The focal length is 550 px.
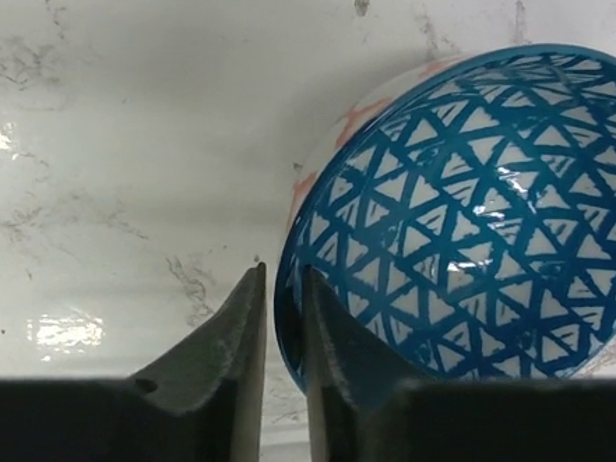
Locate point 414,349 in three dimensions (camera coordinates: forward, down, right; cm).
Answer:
(18.6, 3.9, 3.5)

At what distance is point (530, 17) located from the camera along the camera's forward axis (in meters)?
0.181

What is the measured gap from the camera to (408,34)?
169mm

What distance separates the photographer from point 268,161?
173 mm

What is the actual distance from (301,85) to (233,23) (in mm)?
28

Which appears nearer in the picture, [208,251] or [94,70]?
[94,70]

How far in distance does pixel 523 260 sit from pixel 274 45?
0.379ft

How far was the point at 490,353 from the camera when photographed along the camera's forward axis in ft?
0.618

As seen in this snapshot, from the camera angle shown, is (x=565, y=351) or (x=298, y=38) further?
(x=565, y=351)

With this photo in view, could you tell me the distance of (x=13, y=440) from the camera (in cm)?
3.2

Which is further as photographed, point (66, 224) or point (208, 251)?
point (208, 251)

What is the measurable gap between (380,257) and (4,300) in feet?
0.393

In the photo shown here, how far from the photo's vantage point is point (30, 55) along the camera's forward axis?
13.6 centimetres

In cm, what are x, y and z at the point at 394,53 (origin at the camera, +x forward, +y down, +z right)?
(17.0, -5.6, 2.7)

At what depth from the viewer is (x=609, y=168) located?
0.586ft

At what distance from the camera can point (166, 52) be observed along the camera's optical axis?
0.483 ft

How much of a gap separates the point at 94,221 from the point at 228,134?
4.8 centimetres

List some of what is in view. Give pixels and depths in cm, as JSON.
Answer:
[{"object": "bowl", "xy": [502, 218], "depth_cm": 19.7}]
